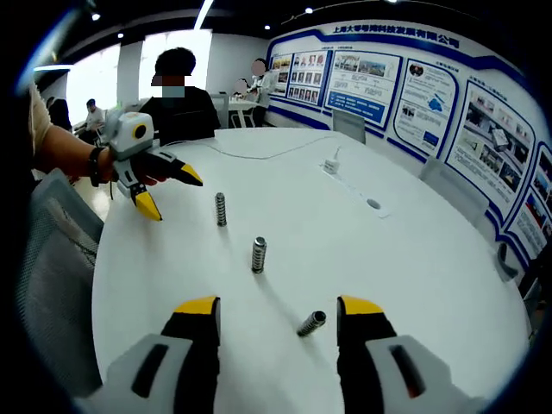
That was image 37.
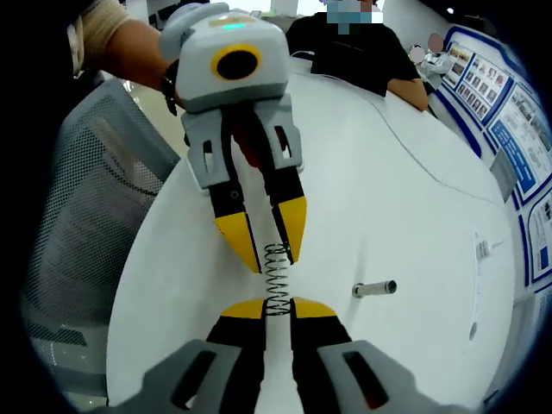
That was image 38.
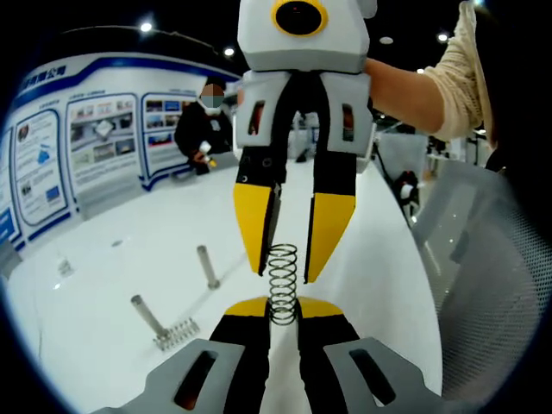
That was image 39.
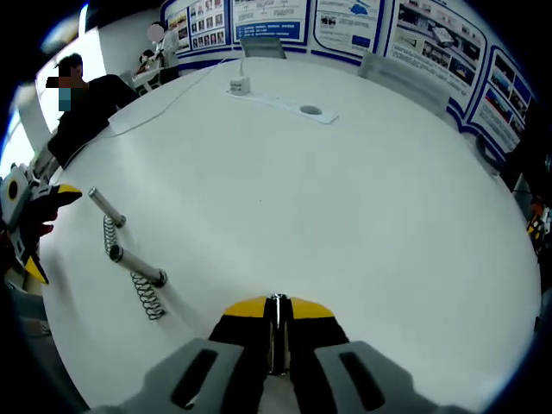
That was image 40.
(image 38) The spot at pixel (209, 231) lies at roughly 182 mm from the camera.
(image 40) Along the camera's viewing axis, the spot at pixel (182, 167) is 195 mm out.
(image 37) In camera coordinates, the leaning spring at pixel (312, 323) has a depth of 142 mm.
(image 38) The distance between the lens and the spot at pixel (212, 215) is 190 mm.
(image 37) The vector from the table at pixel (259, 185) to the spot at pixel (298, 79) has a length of 3539 mm.
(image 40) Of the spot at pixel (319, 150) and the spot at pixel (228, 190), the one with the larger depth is the spot at pixel (319, 150).
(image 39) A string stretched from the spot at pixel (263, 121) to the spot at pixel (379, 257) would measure 235 mm.
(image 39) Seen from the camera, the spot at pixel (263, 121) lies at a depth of 95 mm.
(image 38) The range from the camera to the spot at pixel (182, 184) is 204 mm.
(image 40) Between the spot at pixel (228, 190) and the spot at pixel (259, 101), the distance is 238 mm.
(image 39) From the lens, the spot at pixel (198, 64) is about 2012 mm away.
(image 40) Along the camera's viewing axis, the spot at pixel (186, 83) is 450 mm out.
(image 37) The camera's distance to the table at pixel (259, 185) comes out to 399 mm.
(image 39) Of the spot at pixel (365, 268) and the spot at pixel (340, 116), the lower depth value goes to the spot at pixel (340, 116).
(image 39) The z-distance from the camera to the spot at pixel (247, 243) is 92 mm.
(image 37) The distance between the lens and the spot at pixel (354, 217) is 360 mm.
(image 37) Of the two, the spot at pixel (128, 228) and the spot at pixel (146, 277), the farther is the spot at pixel (128, 228).
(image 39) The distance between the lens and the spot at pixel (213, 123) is 1410 mm.
